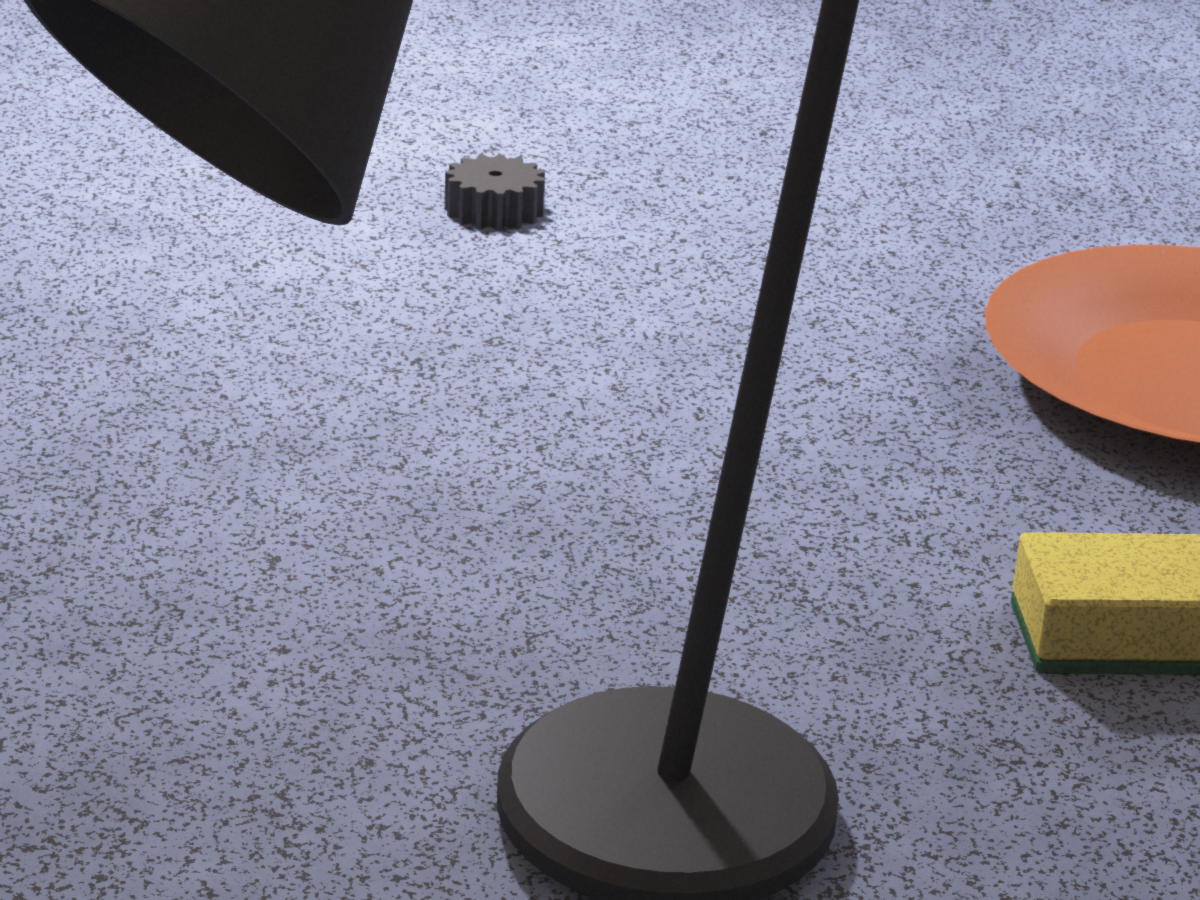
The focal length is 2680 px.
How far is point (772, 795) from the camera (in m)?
0.966
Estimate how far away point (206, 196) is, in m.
1.449
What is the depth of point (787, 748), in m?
0.992
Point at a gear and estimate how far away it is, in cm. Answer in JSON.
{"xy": [494, 192], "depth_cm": 142.0}
